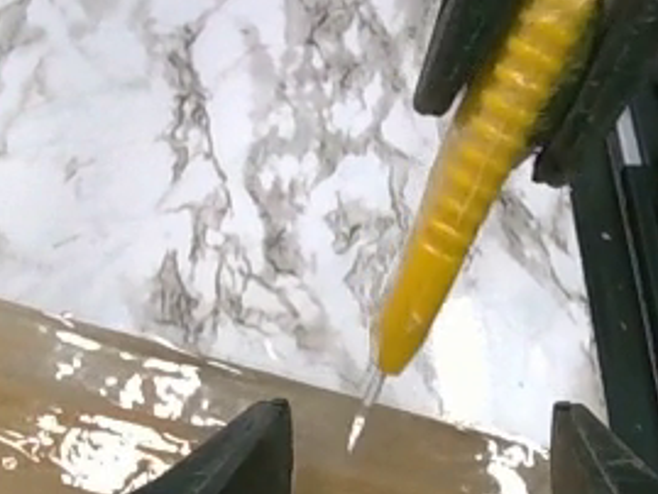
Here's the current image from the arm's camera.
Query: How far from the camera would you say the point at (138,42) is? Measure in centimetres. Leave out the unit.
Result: 54.0
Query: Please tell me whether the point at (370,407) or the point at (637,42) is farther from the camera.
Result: point at (370,407)
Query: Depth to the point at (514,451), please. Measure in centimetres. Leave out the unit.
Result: 24.3
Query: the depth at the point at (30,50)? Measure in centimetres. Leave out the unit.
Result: 53.1
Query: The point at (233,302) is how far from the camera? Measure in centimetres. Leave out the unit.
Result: 46.5
